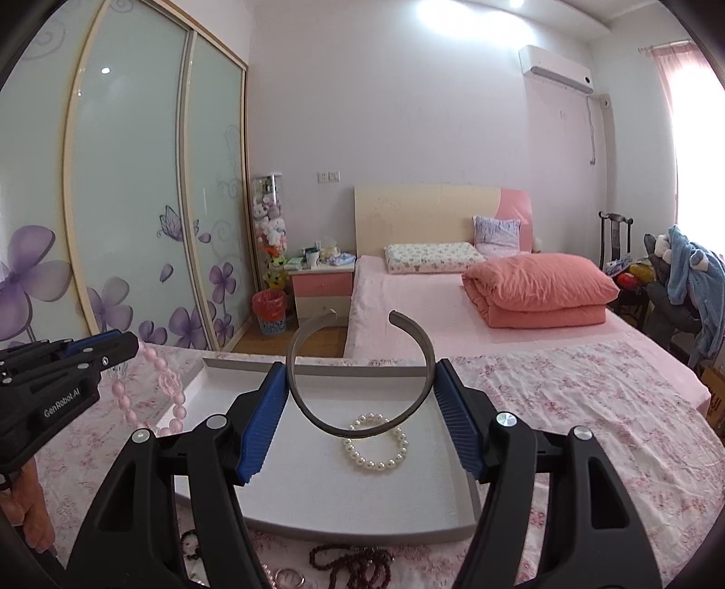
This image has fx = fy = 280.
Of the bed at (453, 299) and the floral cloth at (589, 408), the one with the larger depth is the bed.
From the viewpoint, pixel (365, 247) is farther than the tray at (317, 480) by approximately 190 centimeters.
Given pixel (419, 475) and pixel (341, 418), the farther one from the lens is pixel (341, 418).
